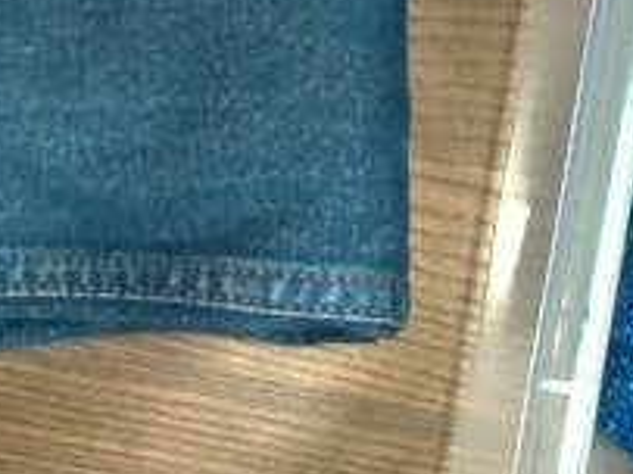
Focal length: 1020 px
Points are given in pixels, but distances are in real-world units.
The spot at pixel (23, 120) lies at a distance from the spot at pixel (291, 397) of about 4 inches.
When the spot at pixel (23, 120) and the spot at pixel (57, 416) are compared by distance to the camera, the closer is the spot at pixel (23, 120).
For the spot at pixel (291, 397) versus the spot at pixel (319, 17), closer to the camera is the spot at pixel (319, 17).
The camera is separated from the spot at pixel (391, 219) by 10 inches.
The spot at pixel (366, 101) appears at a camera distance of 10 inches.
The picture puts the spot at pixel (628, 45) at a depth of 7 inches.
